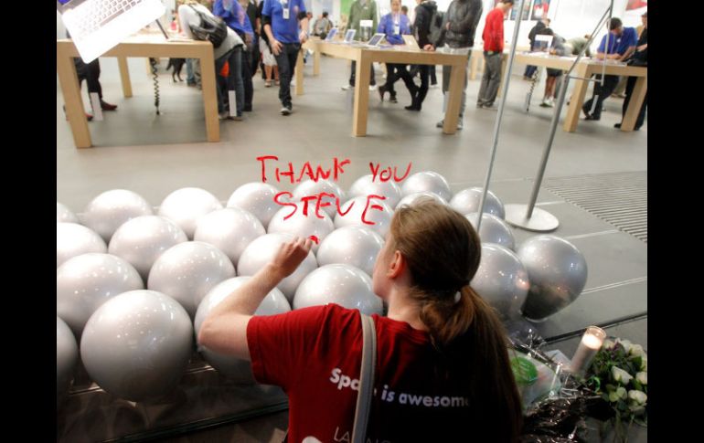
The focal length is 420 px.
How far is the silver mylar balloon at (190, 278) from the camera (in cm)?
147.6
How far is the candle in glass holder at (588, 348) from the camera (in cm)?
143.0
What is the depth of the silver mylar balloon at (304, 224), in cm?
188.5
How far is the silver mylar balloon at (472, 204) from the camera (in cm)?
227.1
